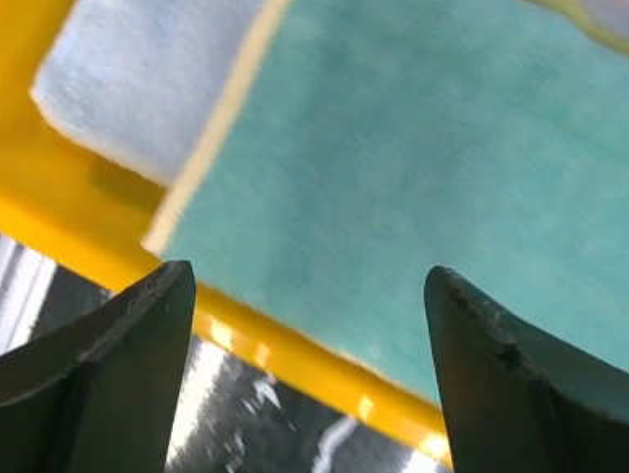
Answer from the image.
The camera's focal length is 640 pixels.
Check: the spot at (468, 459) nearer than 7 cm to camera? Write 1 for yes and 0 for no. 0
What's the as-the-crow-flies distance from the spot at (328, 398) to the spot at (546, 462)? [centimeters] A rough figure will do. Close to 15 cm.
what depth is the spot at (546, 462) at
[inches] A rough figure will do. The camera is 3 in from the spot at (546, 462).
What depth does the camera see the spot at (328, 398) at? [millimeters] 222 mm from the camera.
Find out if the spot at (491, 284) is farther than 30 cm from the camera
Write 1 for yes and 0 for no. 0
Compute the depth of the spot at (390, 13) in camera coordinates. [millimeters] I'd say 188 mm.
